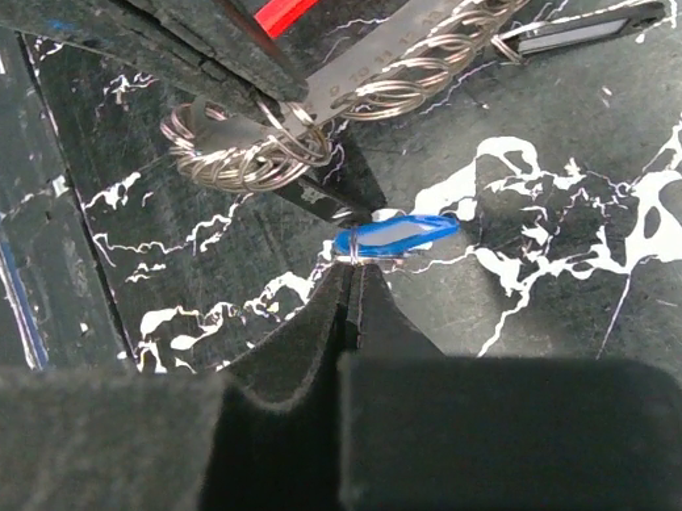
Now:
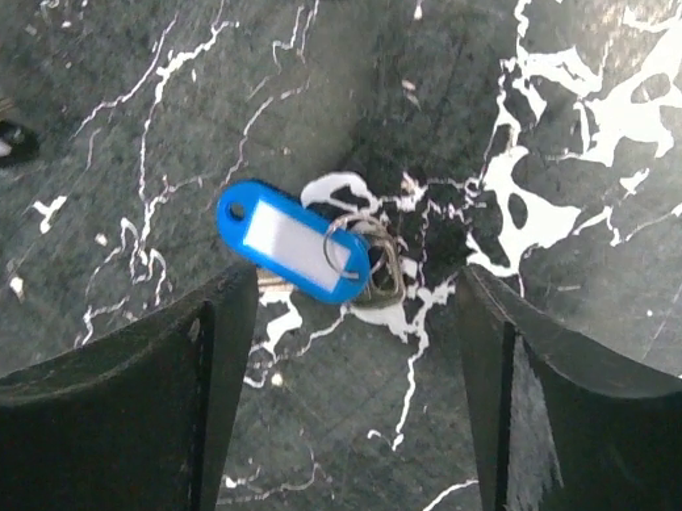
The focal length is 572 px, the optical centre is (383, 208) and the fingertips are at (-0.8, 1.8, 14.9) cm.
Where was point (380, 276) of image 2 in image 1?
[513, 233]
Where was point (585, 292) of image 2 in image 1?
[679, 312]
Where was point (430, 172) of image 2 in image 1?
[593, 165]
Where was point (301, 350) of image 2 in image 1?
[419, 269]
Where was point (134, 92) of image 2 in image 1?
[389, 19]
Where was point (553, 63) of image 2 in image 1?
out of view
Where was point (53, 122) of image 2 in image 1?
[314, 20]
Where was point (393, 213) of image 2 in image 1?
[548, 186]
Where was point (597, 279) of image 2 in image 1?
out of view
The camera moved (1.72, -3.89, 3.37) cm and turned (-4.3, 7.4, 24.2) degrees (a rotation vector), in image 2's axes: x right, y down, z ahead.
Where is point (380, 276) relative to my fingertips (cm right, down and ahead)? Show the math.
In image 1: (513, 233)
Lens distortion: small
Corrected for the turn = (513, 233) rotated by (4.3, -7.4, -24.2) degrees = (429, 152)
Disparity in y = 152 - 276 = -124 px
Pixels from centre = 152 - 208 = -56 px
Depth = (focal length * move down - pixels from centre * move ahead) / disparity = (572 * (-3.89) - (-56) * 3.37) / (-124) = (-2225.08 - (-188.72)) / (-124) = -2036.36 / (-124) = 16.4 cm
Right of the camera = (x - centre x) * depth / focal length = (380 - 383) * 16.4 / 572 = -0.1 cm
Down from the camera = (y - centre y) * depth / focal length = (276 - 208) * 16.4 / 572 = 1.9 cm
From the fingertips = (right, down, depth) - fingertips = (-0.1, 1.9, 16.4) - (-0.8, 1.8, 14.9) = (0.7, 0.1, 1.5) cm
Between the fingers? maybe
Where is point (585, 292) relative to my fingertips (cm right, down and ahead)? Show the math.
In image 1: (679, 312)
Lens distortion: small
Corrected for the turn = (679, 312) rotated by (4.3, -7.4, -24.2) degrees = (599, 157)
Disparity in y = 157 - 292 = -135 px
Pixels from centre = 157 - 208 = -51 px
Depth = (focal length * move down - pixels from centre * move ahead) / disparity = (572 * (-3.89) - (-51) * 3.37) / (-135) = (-2225.08 - (-171.87)) / (-135) = -2053.21 / (-135) = 15.2 cm
Right of the camera = (x - centre x) * depth / focal length = (585 - 383) * 15.2 / 572 = 5.4 cm
Down from the camera = (y - centre y) * depth / focal length = (292 - 208) * 15.2 / 572 = 2.2 cm
From the fingertips = (right, down, depth) - fingertips = (5.4, 2.2, 15.2) - (-0.8, 1.8, 14.9) = (6.2, 0.4, 0.3) cm
Between the fingers? no
